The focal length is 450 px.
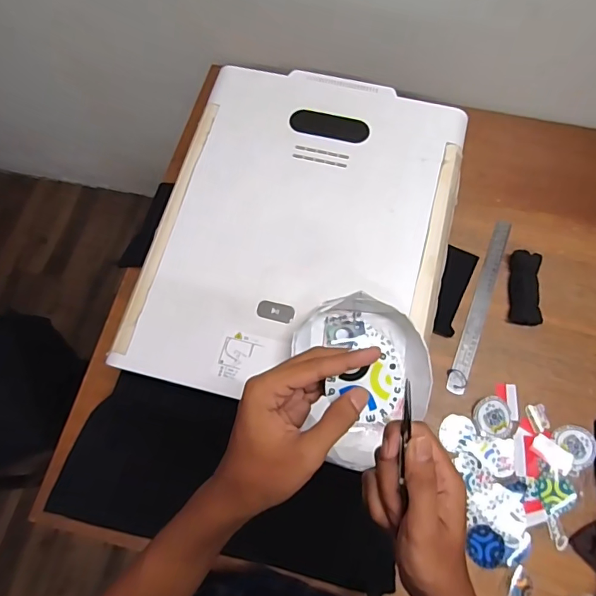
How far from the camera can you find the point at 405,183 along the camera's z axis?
649mm

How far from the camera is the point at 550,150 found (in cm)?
89.8

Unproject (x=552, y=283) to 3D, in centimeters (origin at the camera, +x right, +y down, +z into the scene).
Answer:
(43.7, -2.6, 76.6)

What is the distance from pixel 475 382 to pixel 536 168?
45.5cm

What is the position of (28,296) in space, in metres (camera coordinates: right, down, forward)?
(-0.988, -0.008, 1.691)

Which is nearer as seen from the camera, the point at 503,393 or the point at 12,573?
the point at 503,393

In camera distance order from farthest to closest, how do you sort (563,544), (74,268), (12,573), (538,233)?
(74,268), (12,573), (538,233), (563,544)

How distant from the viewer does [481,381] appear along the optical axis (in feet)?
2.397

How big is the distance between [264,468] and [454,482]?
0.472ft

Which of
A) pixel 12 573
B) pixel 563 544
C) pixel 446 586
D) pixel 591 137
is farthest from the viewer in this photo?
pixel 12 573

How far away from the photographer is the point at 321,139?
683mm

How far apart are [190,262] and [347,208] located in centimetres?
23.5

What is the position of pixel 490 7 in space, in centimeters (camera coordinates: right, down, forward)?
(39.3, -59.4, 89.9)

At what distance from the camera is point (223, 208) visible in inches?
25.64

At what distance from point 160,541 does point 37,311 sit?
1.599m

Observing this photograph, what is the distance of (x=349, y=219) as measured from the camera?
25.36 inches

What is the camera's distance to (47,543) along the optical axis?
137.8 cm

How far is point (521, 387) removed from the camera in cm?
72.8

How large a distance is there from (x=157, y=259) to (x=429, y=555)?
0.493m

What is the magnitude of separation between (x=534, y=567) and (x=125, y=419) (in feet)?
2.033

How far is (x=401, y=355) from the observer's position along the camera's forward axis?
575 millimetres

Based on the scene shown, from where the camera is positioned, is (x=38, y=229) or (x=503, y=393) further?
(x=38, y=229)

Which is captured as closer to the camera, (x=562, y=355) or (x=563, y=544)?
(x=563, y=544)
